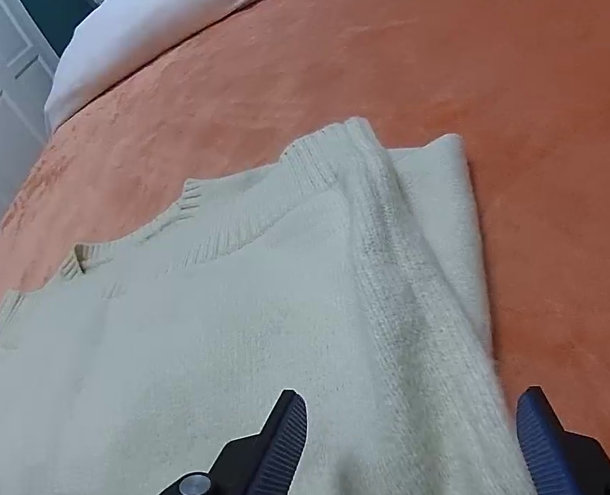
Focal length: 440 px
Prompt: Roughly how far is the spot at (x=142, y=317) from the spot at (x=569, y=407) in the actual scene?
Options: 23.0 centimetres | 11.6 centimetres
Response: 23.0 centimetres

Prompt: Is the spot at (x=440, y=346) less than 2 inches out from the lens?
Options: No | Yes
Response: No

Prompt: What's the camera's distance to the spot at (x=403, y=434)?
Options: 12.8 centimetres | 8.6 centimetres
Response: 12.8 centimetres

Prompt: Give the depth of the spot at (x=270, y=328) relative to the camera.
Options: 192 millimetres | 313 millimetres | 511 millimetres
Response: 192 millimetres

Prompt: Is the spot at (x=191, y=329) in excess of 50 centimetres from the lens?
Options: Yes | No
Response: No

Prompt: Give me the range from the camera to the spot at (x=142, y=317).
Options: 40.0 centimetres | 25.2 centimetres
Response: 25.2 centimetres

